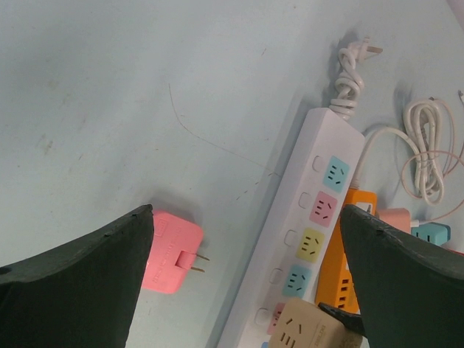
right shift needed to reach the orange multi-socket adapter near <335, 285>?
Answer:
yes
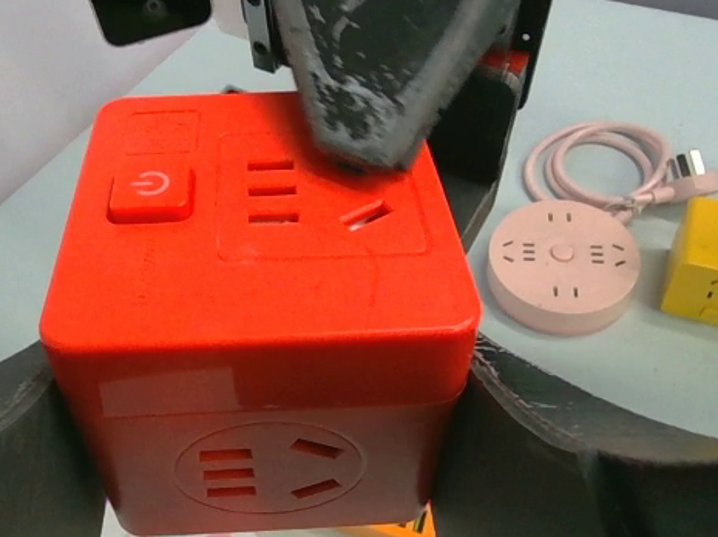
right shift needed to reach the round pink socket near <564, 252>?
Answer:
yes
